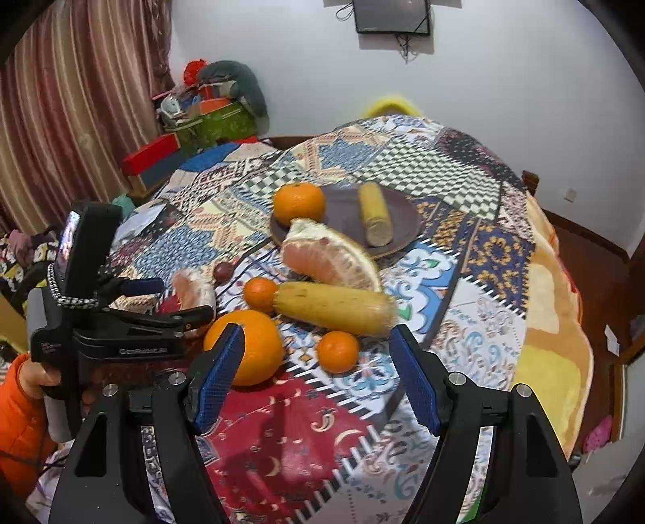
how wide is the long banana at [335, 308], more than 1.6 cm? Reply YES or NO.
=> YES.
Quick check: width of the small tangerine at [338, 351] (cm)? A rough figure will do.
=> ~3 cm.
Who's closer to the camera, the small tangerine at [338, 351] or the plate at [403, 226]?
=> The small tangerine.
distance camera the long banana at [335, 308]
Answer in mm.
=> ~182 mm.
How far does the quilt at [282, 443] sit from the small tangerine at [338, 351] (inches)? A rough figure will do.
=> ~3 in.
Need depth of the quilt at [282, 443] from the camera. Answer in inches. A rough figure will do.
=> ~5 in.
